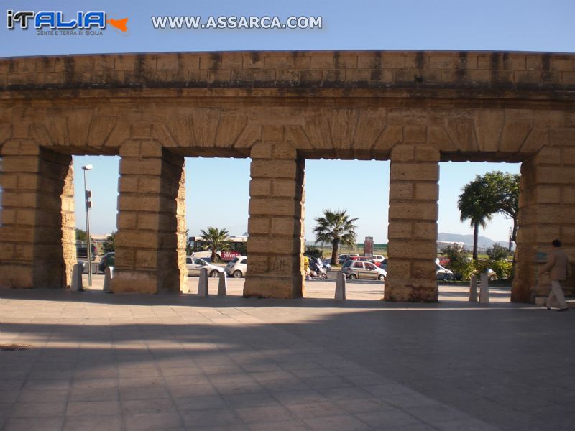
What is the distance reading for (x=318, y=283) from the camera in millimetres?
28719

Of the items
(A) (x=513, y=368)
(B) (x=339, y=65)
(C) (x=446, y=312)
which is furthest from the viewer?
(B) (x=339, y=65)

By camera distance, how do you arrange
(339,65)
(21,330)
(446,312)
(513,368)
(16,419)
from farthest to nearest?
(339,65) → (446,312) → (21,330) → (513,368) → (16,419)

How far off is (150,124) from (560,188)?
35.4ft

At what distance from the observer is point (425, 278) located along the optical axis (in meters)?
13.7

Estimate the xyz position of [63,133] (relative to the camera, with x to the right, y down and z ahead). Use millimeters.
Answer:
(-6197, -2278, 14844)

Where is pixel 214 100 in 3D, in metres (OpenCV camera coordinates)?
(-1.94, -3.07, 14.28)

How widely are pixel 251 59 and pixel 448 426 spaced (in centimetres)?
1157

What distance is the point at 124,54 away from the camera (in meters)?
14.6

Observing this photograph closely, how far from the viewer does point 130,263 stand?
47.5ft

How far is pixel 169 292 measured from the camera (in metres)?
15.2

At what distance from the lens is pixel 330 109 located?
1406cm

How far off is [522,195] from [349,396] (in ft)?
37.6

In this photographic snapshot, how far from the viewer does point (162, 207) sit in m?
14.7

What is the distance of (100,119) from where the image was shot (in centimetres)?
1470

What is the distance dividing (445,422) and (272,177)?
1006cm

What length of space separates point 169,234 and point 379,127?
21.4ft

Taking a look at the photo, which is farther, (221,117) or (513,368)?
(221,117)

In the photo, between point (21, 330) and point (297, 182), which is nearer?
point (21, 330)

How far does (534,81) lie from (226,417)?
40.3ft

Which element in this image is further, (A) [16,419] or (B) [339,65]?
(B) [339,65]

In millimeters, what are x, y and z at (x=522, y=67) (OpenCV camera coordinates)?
(5967, -3762, 13594)

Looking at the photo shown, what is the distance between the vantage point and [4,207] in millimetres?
15172
